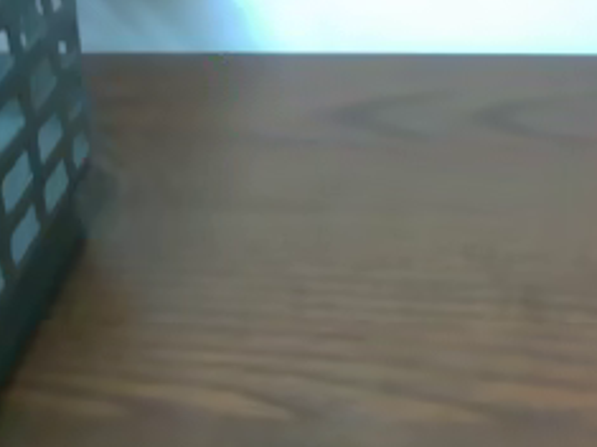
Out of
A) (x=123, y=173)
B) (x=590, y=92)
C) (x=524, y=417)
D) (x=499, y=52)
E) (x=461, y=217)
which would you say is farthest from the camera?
(x=499, y=52)

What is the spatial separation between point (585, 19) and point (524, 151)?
155 mm

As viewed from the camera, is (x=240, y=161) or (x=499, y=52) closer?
(x=240, y=161)

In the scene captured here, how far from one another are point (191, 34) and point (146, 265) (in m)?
0.260

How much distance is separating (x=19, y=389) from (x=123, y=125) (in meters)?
0.229

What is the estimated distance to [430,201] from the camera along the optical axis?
42.3cm

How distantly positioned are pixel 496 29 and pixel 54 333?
37.1 centimetres

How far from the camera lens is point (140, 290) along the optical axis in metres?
0.375

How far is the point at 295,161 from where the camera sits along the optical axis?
465mm

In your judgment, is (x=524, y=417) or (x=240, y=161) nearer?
(x=524, y=417)

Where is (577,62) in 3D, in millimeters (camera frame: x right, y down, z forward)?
(191, -110, 559)

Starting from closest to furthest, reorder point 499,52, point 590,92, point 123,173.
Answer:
point 123,173, point 590,92, point 499,52

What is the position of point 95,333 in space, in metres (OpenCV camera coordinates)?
(-0.084, 0.047, 0.351)

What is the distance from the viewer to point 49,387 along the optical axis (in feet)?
1.068

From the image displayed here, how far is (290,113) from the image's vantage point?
519mm

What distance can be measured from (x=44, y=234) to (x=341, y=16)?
0.302m

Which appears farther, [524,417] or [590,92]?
[590,92]

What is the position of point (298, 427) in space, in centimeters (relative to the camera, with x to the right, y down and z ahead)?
(0.0, 7.5, 29.7)

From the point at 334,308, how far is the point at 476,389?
0.249 ft

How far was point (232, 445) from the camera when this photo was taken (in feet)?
0.958

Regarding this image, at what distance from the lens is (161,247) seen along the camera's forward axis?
40.2 centimetres

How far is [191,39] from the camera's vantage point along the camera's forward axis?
0.604 meters

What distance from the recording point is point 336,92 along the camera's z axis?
0.541m
